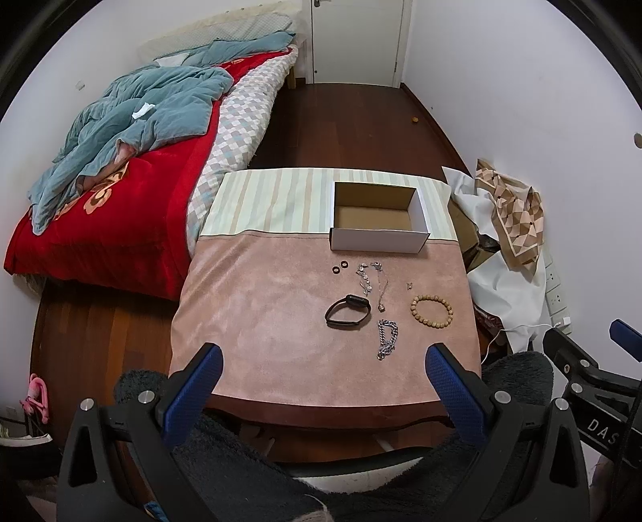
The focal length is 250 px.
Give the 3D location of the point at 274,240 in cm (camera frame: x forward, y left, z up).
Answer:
(48.6, 9.8, 6.4)

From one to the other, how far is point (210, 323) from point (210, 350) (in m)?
0.348

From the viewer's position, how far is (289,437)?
669 millimetres

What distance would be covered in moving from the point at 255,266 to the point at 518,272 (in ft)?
2.938

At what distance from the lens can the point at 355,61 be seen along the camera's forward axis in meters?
1.665

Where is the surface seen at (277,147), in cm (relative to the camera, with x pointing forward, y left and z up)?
(134.3, 27.4, 75.5)

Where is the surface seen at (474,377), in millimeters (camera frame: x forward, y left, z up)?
(76, -58, -41)

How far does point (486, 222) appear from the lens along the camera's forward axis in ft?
2.713

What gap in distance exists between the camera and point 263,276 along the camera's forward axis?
451 millimetres

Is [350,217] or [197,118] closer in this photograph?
[350,217]

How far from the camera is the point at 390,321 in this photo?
41.1 centimetres

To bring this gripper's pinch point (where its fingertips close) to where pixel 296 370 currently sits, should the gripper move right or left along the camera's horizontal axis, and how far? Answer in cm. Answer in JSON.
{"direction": "left", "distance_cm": 4.3}

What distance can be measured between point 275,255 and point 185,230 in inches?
8.96

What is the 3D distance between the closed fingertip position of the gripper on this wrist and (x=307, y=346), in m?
0.277

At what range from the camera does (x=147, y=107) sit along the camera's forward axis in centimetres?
58.2

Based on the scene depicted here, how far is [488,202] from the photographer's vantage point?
32.40 inches

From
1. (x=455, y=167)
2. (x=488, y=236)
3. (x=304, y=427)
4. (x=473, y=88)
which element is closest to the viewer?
(x=304, y=427)

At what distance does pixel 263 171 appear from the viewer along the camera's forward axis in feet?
1.931

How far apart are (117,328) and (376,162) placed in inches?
62.80

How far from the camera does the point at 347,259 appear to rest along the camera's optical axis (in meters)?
0.467

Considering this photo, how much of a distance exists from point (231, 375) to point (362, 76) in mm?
2594

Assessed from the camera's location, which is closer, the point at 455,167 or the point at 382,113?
the point at 455,167

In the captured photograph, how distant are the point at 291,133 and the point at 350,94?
0.869m

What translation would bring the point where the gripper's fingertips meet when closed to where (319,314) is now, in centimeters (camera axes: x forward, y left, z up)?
(28.8, 0.6, -3.7)

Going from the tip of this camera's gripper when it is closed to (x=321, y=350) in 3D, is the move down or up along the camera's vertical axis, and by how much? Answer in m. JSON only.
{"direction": "down", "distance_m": 0.093}

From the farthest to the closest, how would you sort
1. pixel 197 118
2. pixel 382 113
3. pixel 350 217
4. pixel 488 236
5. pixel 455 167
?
1. pixel 382 113
2. pixel 455 167
3. pixel 488 236
4. pixel 197 118
5. pixel 350 217
